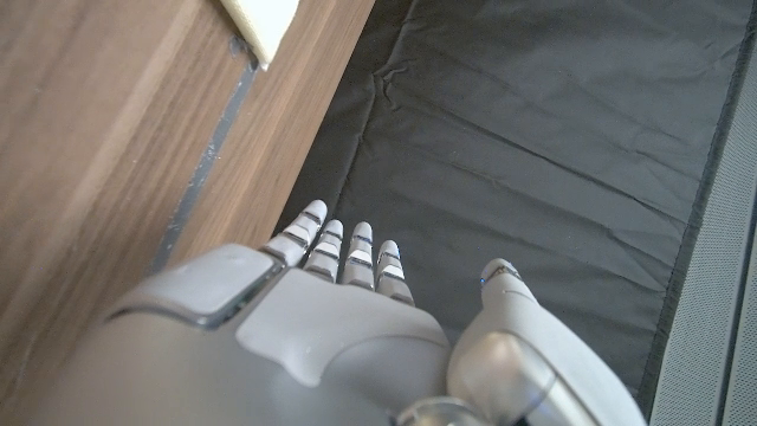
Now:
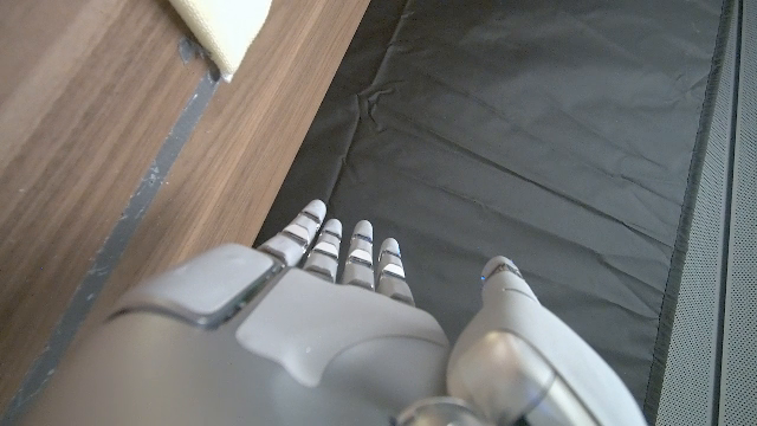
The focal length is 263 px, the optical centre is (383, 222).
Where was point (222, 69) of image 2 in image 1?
[261, 59]
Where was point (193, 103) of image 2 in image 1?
[238, 90]
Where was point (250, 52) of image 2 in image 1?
[280, 42]
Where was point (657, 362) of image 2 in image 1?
[660, 333]
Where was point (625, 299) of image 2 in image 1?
[631, 272]
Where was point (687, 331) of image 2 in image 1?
[694, 304]
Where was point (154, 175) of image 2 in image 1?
[211, 151]
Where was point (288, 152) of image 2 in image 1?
[309, 131]
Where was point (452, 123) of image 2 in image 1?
[465, 100]
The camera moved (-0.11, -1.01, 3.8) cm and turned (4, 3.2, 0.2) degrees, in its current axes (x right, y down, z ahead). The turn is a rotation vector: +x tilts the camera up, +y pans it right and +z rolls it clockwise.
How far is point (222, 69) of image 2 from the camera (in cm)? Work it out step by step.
Same point in image 1: (261, 59)
Lens distortion: small, but non-square pixels can throw off triangulation
Depth ≈ 19.3 cm
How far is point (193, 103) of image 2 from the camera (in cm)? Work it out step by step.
Same point in image 1: (238, 90)
Lens distortion: small, but non-square pixels can throw off triangulation
Depth ≈ 19.3 cm
